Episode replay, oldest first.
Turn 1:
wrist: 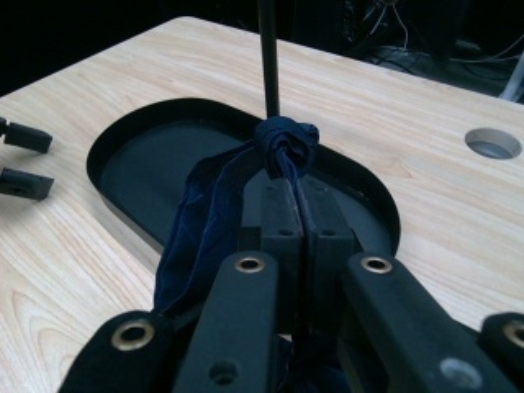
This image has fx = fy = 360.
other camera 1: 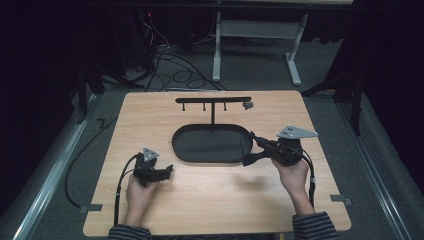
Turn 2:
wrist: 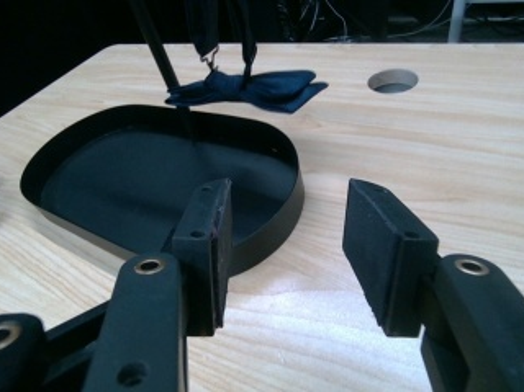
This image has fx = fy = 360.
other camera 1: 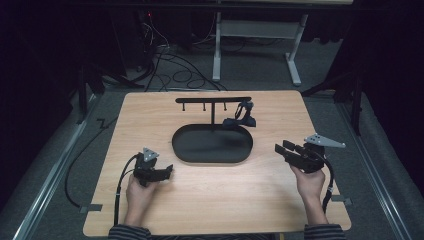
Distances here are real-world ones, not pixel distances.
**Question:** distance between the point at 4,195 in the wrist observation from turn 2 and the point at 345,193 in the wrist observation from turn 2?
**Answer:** ~36.6 cm

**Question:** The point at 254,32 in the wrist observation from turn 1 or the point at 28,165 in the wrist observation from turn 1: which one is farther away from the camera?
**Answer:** The point at 254,32 in the wrist observation from turn 1, by depth.

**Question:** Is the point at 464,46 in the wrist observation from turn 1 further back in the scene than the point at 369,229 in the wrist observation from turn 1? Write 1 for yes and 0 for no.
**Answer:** 1

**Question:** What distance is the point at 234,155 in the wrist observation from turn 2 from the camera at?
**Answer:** It's roughly 33.3 cm from the lens.

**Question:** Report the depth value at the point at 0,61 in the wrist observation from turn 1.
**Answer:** The depth is 88.1 cm.

